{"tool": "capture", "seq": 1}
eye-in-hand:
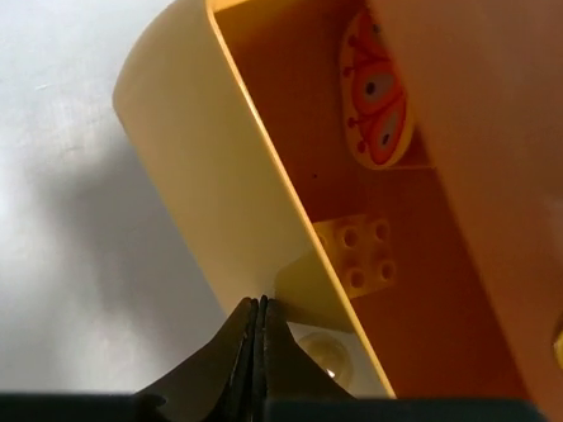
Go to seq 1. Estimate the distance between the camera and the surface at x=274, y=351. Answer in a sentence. The surface at x=274, y=351 sits 9.7 cm from the camera.
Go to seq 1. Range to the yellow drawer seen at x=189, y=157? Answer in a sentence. The photo places the yellow drawer seen at x=189, y=157 at a depth of 13.9 cm.
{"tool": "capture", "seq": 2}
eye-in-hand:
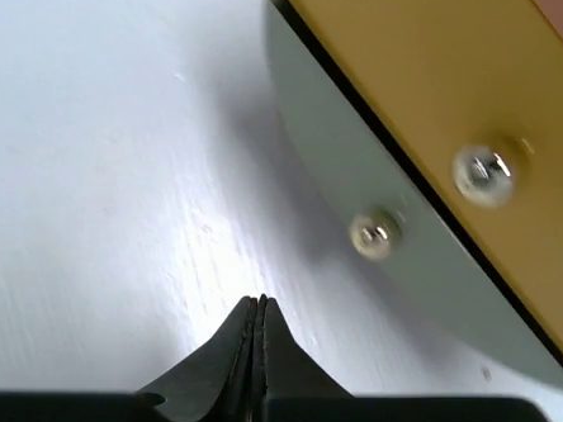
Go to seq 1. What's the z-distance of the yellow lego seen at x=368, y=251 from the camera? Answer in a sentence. The camera sees the yellow lego seen at x=368, y=251 at a depth of 20.2 cm.
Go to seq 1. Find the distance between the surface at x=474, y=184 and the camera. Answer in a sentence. The surface at x=474, y=184 is at a depth of 13.1 cm.
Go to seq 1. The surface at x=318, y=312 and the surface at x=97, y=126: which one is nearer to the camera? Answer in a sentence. Looking at the surface at x=318, y=312 and the surface at x=97, y=126, what sits nearer the lens is the surface at x=318, y=312.
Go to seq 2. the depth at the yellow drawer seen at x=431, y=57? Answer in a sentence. The z-distance from the camera to the yellow drawer seen at x=431, y=57 is 14.4 cm.
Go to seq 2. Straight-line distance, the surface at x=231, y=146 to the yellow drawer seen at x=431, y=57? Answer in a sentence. As the crow flies, the surface at x=231, y=146 to the yellow drawer seen at x=431, y=57 is 16.1 cm.
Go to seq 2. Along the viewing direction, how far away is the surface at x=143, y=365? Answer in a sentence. From where the picture was taken, the surface at x=143, y=365 is about 24.5 cm away.
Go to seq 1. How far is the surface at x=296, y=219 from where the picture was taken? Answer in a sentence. The distance between the lens and the surface at x=296, y=219 is 11.5 cm.
